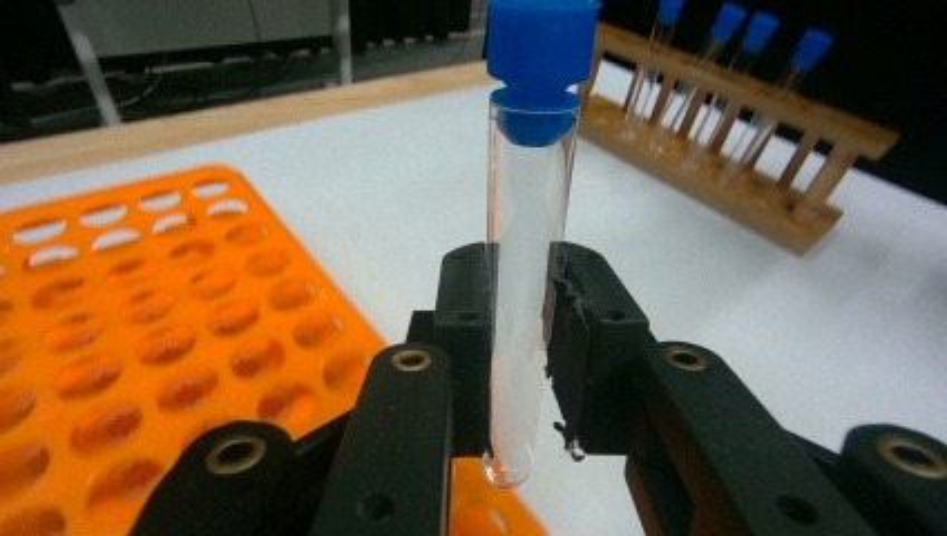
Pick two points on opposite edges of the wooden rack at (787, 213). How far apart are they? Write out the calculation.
Real size ≈ 9.2 cm
Opposite edges: (701, 201), (749, 76)
Apparent size = √((749 - 701)² + (201 - 76)²) = 134 px
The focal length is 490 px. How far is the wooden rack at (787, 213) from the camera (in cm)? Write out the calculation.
Distance = focal length × real size / apparent size = 490 × 9.2 / 134 = 33.6 cm
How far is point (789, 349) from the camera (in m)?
0.268
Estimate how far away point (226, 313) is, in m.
0.180
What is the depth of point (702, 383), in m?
0.066
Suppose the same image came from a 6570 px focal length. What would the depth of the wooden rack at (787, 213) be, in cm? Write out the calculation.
Distance = focal length × real size / apparent size = 6570 × 9.2 / 134 = 451.1 cm
